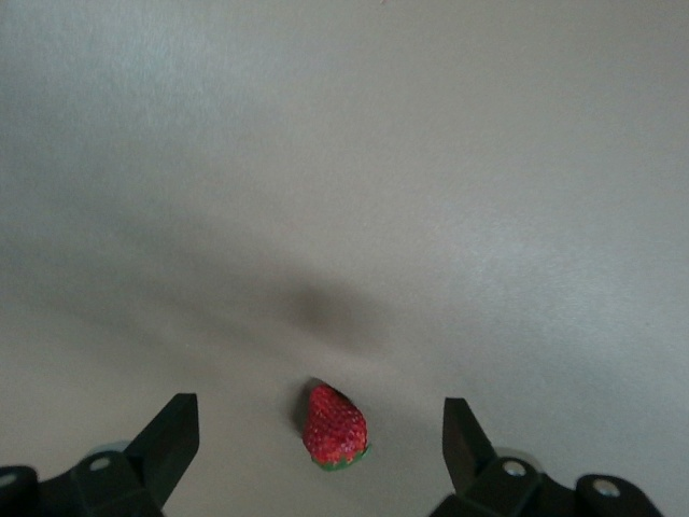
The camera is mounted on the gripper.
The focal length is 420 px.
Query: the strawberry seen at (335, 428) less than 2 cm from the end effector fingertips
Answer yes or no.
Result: No
